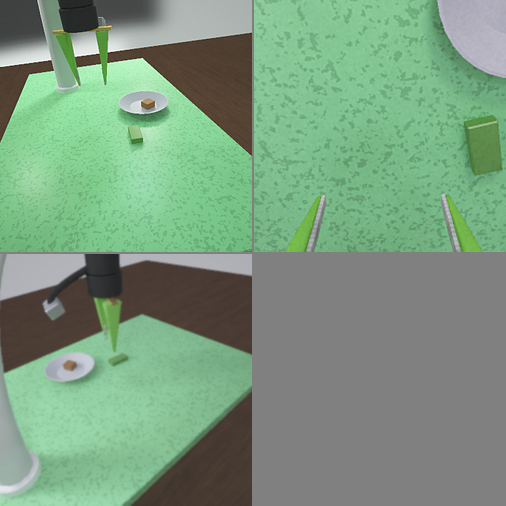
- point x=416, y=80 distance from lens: 9.5 inches
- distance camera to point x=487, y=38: 8.4 inches
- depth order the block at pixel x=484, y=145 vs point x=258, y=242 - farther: point x=258, y=242
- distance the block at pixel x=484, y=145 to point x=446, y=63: 3.5 inches
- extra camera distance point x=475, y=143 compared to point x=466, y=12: 2.1 inches
